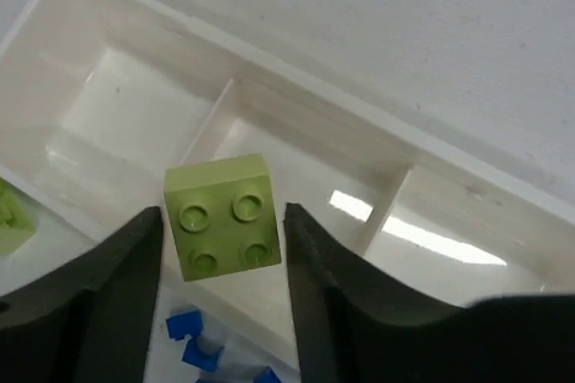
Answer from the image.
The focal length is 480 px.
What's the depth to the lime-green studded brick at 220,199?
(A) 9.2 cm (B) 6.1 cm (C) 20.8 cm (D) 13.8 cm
(D)
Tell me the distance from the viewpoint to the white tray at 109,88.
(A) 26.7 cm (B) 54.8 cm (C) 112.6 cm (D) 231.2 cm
(A)
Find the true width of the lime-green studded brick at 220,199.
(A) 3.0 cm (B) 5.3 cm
(A)
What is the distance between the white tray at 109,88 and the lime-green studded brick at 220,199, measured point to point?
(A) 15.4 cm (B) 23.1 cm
(A)
